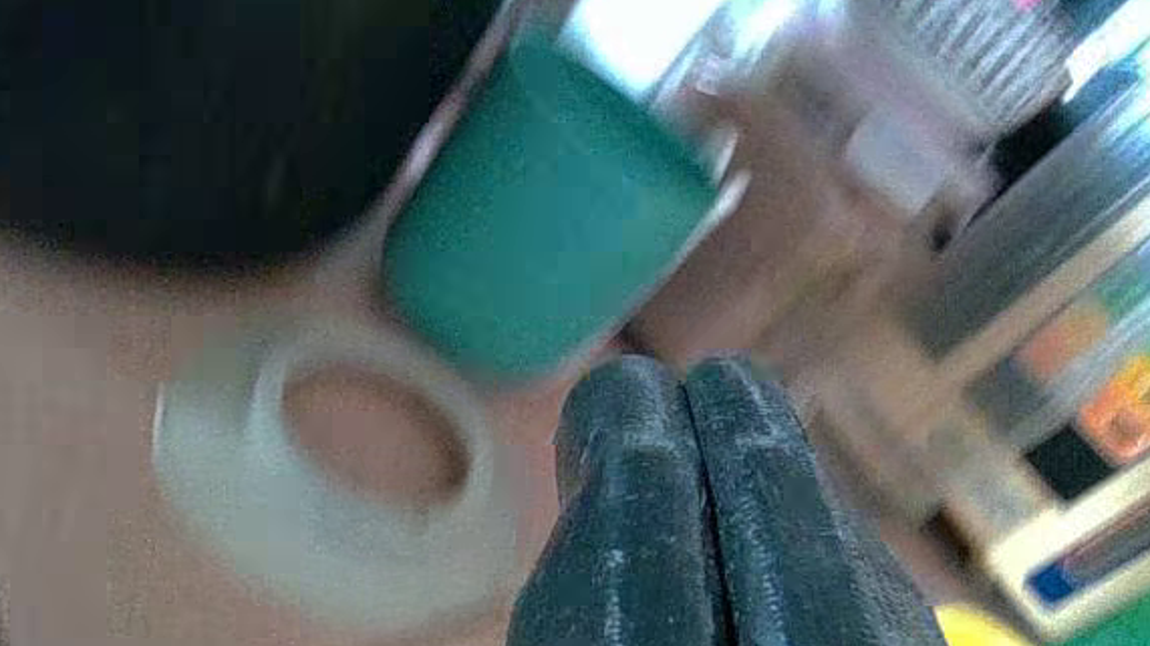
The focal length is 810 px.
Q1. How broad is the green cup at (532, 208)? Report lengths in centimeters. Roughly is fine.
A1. Approximately 8 centimeters

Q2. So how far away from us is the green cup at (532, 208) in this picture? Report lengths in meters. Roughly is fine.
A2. Approximately 0.22 meters

